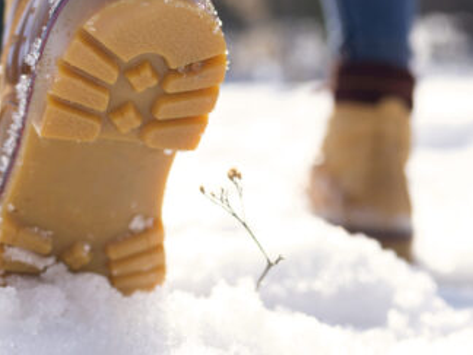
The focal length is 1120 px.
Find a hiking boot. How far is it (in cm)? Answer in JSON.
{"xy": [367, 162], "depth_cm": 103.3}
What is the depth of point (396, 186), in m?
1.027
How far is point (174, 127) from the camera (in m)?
0.747
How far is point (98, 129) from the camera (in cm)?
72.6
